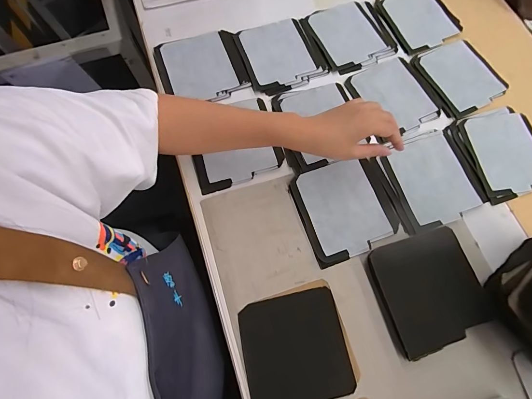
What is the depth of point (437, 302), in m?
0.41
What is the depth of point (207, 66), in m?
0.52
